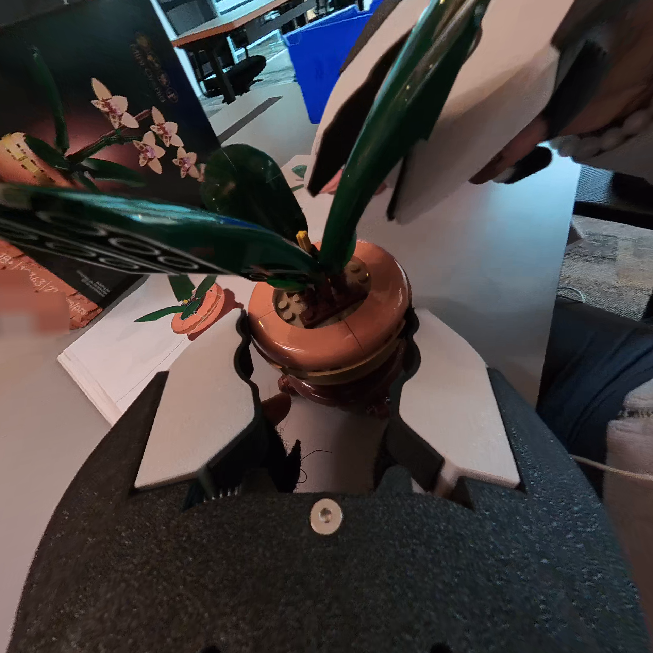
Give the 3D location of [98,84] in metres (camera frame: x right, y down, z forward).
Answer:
(-0.199, -0.212, 0.240)

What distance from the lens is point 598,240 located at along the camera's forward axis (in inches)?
41.30

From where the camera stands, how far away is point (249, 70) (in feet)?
7.66

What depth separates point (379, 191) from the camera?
28.7 centimetres

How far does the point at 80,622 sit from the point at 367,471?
0.412 feet

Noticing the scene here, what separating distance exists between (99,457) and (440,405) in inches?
3.37

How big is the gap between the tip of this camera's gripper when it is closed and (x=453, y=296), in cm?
10.6

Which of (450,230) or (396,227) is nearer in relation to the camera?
(450,230)

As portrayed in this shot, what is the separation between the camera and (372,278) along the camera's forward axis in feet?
0.41

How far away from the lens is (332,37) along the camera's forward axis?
1.089 feet

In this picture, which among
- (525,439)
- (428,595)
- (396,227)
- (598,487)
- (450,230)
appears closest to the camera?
(428,595)

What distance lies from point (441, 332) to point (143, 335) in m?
0.26

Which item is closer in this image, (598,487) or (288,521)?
(288,521)

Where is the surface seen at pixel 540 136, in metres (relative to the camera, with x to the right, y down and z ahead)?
(0.082, -0.072, 0.104)

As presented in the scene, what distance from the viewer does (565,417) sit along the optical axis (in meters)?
0.22

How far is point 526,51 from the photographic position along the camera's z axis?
2.86 inches

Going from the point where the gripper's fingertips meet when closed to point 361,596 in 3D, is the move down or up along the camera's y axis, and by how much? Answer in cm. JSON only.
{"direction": "down", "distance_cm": 4.9}

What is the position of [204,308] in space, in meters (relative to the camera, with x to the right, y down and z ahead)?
(-0.113, -0.017, 0.254)

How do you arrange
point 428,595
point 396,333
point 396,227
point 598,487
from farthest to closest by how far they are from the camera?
1. point 396,227
2. point 598,487
3. point 396,333
4. point 428,595

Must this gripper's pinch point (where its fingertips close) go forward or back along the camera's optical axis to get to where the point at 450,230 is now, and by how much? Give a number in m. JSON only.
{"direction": "forward", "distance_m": 0.094}

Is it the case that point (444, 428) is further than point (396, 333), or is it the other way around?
point (396, 333)

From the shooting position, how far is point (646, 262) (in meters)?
0.95

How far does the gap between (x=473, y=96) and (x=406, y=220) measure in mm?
35

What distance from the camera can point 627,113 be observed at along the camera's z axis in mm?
131

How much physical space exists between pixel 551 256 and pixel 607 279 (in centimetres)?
110.4

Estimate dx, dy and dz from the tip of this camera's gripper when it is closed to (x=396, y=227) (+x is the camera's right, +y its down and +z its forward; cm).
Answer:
(6.6, -8.5, 11.5)

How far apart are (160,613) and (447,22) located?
115mm
